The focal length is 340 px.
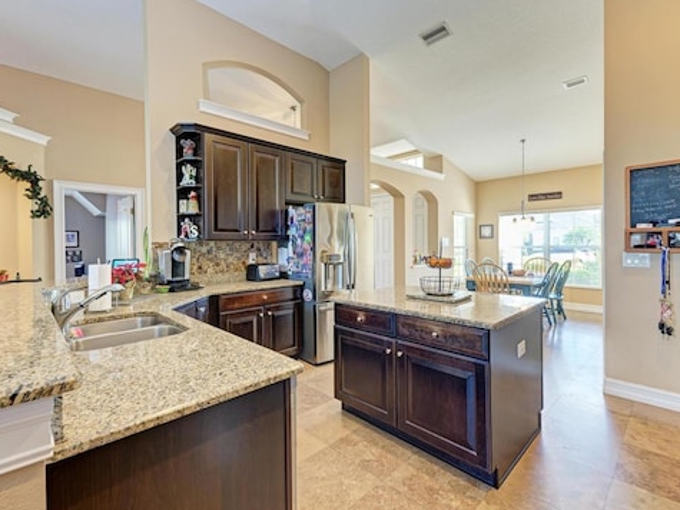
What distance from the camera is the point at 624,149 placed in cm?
267

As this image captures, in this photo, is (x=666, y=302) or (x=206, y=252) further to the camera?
(x=206, y=252)

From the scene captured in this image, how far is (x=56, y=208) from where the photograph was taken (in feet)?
14.2

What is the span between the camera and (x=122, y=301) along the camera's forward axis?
7.68ft

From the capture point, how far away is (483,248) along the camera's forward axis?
7.86m

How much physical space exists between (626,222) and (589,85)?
8.67 feet

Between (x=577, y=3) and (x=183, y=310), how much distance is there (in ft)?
14.4

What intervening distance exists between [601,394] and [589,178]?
5160 millimetres

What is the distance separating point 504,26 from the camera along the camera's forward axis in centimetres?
330

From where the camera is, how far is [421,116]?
536 centimetres

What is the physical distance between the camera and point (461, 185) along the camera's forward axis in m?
7.51

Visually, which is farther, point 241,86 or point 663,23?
point 241,86

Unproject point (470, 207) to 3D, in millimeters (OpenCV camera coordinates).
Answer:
(3077, -1145, 7794)

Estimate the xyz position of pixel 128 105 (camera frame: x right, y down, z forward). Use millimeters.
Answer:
(-3064, -2187, 4929)

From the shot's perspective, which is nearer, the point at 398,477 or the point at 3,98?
the point at 398,477

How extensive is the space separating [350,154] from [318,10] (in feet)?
5.16

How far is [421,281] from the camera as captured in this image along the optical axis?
8.26 feet

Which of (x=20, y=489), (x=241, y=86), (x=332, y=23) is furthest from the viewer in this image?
(x=241, y=86)

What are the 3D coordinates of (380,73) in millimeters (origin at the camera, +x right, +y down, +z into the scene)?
(540, -2408, 4361)

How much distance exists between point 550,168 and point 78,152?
26.5 ft

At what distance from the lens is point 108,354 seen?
1.23 metres

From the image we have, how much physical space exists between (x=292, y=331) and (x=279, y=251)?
3.32 ft

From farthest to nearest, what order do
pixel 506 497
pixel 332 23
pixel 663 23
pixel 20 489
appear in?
pixel 332 23, pixel 663 23, pixel 506 497, pixel 20 489
